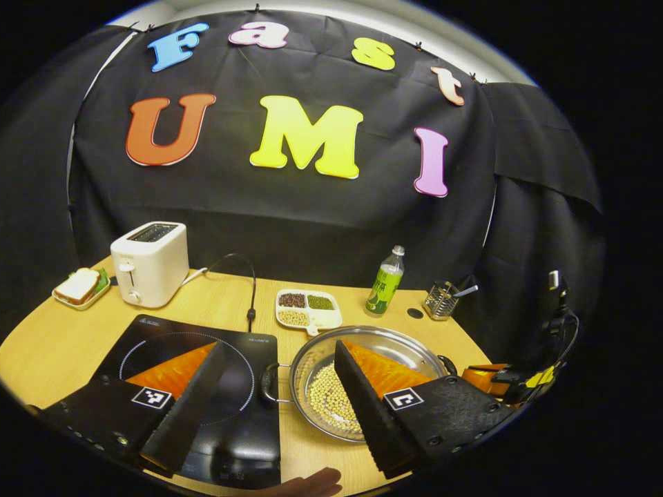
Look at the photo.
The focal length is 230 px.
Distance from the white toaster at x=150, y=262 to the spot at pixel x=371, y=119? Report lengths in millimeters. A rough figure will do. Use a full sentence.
The segment joining the spot at pixel x=371, y=119 and the white toaster at x=150, y=262 has a length of 778 mm.
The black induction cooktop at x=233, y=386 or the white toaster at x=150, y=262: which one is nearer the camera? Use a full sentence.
Of the black induction cooktop at x=233, y=386 and the white toaster at x=150, y=262, the one in front from the camera's view is the black induction cooktop.
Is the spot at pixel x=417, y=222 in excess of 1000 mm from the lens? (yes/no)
No.
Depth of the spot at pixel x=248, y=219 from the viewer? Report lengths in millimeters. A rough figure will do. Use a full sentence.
Relative to the camera, the spot at pixel x=248, y=219 sits at a depth of 622 mm.
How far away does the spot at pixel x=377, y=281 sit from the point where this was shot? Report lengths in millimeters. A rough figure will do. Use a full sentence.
The camera sees the spot at pixel x=377, y=281 at a depth of 481 mm.
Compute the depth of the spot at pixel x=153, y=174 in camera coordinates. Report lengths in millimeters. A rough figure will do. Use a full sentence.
The estimated depth of the spot at pixel x=153, y=174 from the camera is 472 mm.
